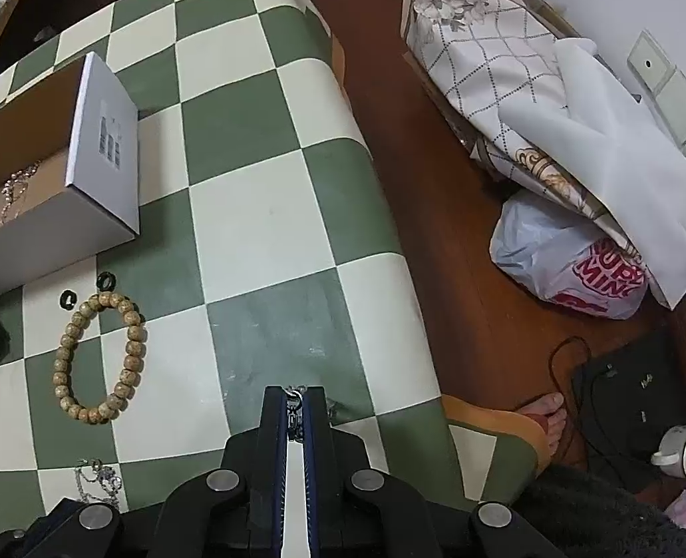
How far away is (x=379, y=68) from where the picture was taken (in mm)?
832

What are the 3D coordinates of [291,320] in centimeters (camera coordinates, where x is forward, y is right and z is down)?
(21.6, -2.7, 2.2)

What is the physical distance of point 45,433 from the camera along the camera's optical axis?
0.679ft

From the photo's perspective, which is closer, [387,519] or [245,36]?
[387,519]

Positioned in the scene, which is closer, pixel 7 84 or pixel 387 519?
pixel 387 519

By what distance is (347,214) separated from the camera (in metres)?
0.231

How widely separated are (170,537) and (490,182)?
2.513ft

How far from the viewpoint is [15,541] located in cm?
13.1

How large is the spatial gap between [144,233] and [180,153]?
62 millimetres

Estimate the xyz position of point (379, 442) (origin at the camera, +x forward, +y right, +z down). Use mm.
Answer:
(194, 20, 81)

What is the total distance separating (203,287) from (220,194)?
0.198 feet

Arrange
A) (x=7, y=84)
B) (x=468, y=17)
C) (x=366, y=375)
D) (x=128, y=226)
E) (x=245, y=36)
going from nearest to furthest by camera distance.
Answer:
(x=366, y=375)
(x=128, y=226)
(x=245, y=36)
(x=7, y=84)
(x=468, y=17)

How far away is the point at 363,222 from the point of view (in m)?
0.229

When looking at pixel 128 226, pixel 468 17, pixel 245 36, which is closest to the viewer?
pixel 128 226

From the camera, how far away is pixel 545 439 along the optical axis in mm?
308

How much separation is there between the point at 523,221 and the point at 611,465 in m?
0.433

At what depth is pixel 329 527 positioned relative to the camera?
0.069 metres

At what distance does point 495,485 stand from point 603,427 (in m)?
0.470

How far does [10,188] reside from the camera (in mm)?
270

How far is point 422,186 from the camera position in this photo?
28.73 inches

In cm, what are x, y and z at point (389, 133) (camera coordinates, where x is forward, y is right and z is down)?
(77.3, 9.6, -28.6)

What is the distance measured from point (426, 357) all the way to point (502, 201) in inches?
23.16

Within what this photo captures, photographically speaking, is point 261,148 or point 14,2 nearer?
point 261,148
